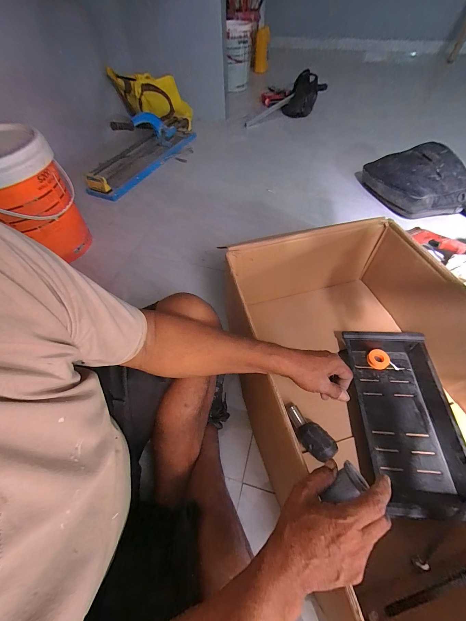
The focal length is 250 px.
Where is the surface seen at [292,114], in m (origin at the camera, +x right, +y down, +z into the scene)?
(0.411, -1.354, 1.718)

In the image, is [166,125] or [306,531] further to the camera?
[166,125]

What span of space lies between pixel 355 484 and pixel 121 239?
3.586ft

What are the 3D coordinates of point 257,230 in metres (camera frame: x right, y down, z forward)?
(0.105, -0.344, 1.068)

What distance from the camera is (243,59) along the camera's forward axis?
200.5 centimetres

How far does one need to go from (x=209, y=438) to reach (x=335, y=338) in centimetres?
43.7

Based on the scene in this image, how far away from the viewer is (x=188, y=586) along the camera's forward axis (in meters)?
0.33

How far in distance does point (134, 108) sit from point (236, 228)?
113.8cm

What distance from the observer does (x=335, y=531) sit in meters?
0.27

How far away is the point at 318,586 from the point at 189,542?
0.646 ft

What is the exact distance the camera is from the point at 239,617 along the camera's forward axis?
0.843 ft

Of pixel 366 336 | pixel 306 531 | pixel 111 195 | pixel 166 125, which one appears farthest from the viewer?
pixel 166 125

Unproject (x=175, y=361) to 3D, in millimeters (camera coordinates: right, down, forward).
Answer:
(-92, 81, 397)

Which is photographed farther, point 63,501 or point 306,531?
point 306,531

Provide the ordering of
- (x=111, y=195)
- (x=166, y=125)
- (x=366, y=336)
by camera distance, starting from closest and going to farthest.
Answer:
1. (x=366, y=336)
2. (x=111, y=195)
3. (x=166, y=125)

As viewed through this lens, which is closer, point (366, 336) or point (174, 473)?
point (174, 473)

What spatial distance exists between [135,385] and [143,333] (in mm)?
140

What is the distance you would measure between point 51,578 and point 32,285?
0.785ft

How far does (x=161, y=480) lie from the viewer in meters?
0.47

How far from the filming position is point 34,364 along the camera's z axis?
21.0 cm

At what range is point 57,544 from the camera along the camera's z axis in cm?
22.0

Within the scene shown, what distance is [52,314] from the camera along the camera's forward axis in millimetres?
217

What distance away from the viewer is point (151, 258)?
38.00 inches
